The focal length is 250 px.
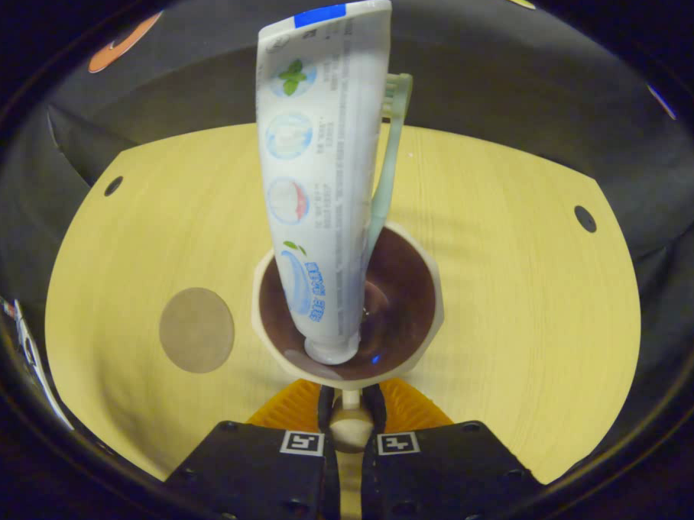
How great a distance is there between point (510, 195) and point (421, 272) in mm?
241

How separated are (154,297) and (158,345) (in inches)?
2.21

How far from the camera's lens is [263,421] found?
0.231ft

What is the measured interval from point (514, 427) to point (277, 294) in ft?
0.760

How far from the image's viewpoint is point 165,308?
0.192 m

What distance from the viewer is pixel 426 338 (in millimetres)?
84

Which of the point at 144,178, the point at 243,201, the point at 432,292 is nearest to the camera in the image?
the point at 432,292

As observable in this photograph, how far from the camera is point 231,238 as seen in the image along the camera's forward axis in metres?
0.225

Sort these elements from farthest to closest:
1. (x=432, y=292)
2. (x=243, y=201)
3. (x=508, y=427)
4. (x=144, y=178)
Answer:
(x=144, y=178) > (x=243, y=201) > (x=508, y=427) > (x=432, y=292)

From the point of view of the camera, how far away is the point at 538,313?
18.3cm

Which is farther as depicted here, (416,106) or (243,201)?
(416,106)

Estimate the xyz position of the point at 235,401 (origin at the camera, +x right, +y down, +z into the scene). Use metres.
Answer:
(-0.090, 0.125, 0.155)

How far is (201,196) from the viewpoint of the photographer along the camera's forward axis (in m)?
0.255

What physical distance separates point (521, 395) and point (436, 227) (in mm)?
196

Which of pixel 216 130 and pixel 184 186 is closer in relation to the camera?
pixel 184 186

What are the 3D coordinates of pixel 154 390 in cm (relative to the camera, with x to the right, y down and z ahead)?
(-18.5, 13.6, 15.3)

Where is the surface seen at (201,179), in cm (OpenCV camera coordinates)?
(-18.6, -12.3, 27.1)

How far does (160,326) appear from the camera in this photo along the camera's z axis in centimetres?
18.3

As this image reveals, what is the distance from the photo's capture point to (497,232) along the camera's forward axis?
224 millimetres

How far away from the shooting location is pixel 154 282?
20.4cm

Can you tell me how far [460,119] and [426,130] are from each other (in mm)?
70

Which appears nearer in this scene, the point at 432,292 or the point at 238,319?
the point at 432,292

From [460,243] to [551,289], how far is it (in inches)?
4.58
